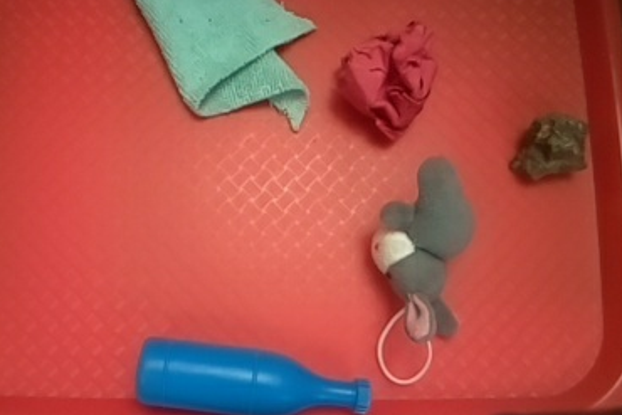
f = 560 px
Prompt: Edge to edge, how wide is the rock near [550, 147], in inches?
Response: 1.3 inches

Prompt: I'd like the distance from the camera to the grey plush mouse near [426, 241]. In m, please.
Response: 0.270 meters

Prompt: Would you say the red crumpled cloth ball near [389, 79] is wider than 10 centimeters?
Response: no

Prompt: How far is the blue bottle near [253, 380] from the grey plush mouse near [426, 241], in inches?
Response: 4.2 inches

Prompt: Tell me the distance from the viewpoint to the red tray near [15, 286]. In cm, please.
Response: 29.1 centimeters

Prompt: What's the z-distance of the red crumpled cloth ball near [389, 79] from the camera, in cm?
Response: 27.8 centimeters

